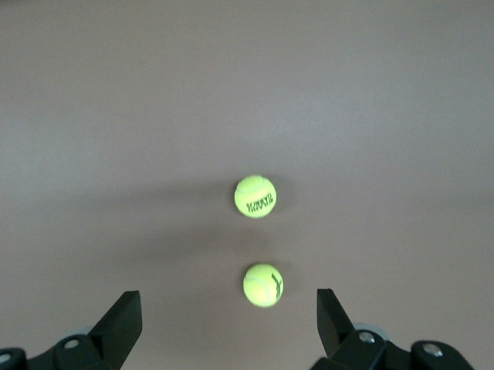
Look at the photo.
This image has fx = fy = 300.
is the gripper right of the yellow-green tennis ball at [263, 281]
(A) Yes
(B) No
B
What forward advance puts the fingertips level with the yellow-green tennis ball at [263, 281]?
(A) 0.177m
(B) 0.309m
B
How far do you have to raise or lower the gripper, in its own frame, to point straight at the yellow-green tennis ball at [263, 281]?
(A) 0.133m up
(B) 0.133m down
B
